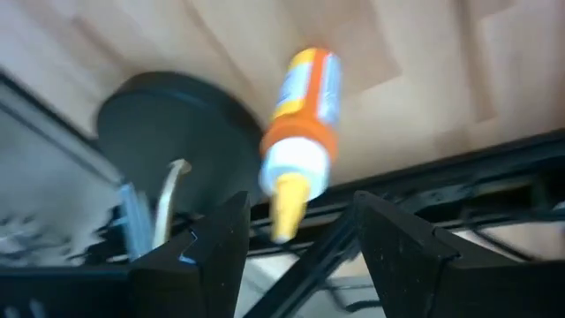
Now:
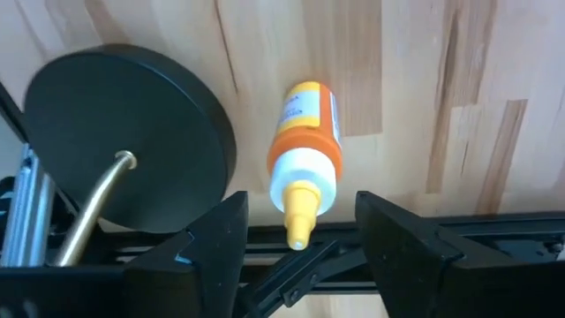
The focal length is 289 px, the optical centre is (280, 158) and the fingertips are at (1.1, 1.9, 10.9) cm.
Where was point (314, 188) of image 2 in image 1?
[301, 177]
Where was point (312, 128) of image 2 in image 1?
[292, 115]
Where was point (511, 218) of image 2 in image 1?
out of view
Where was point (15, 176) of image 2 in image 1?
[120, 201]
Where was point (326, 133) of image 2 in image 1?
[307, 116]
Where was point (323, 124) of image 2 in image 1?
[306, 106]
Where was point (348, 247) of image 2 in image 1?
[404, 195]
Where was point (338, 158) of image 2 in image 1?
[325, 139]
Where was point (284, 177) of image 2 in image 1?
[271, 172]
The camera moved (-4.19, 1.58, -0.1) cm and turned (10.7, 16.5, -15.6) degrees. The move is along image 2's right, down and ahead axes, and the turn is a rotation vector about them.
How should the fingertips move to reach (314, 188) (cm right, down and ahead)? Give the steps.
Match in image 1: (301, 177)
Lens distortion: small
With the camera's turn undone = (301, 177) rotated by (-10.7, -16.5, 15.6) degrees = (203, 227)
Disparity in x = 203 - 314 = -111 px
Pixels from centre = 203 - 280 = -77 px
Depth = (focal length × move right - pixels from centre × move ahead) / disparity = (289 × (-4.19) - (-77) × (-0.1)) / (-111) = (-1210.91 - 7.7) / (-111) = -1218.61 / (-111) = 11.0 cm
Right of the camera = (x - centre x) × depth / focal length = (314 - 280) × 11.0 / 289 = 1.3 cm
Down from the camera = (y - centre y) × depth / focal length = (188 - 158) × 11.0 / 289 = 1.1 cm
Offset = (right, down, depth) - fingertips = (1.3, 1.1, 11.0) - (1.1, 1.9, 10.9) = (0.2, -0.8, 0.1) cm
Would closing now pinch that exact spot? yes
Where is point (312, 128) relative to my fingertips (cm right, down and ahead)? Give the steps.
Match in image 1: (292, 115)
Lens distortion: small
With the camera's turn undone = (292, 115) rotated by (-10.7, -16.5, 15.6) degrees = (212, 162)
Disparity in x = 212 - 312 = -100 px
Pixels from centre = 212 - 280 = -68 px
Depth = (focal length × move right - pixels from centre × move ahead) / disparity = (289 × (-4.19) - (-68) × (-0.1)) / (-100) = (-1210.91 - 6.8) / (-100) = -1217.71 / (-100) = 12.2 cm
Right of the camera = (x - centre x) × depth / focal length = (312 - 280) × 12.2 / 289 = 1.4 cm
Down from the camera = (y - centre y) × depth / focal length = (128 - 158) × 12.2 / 289 = -1.3 cm
Offset = (right, down, depth) - fingertips = (1.4, -1.3, 12.2) - (1.1, 1.9, 10.9) = (0.3, -3.2, 1.3) cm
Would closing now pinch that exact spot? no
